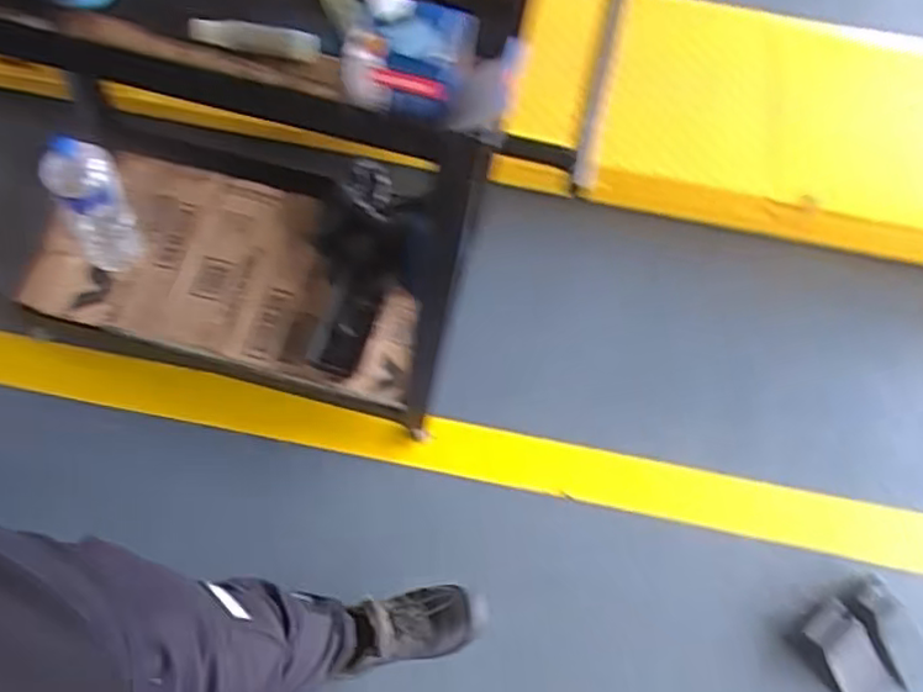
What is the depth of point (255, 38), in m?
0.729
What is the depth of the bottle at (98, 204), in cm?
135.6
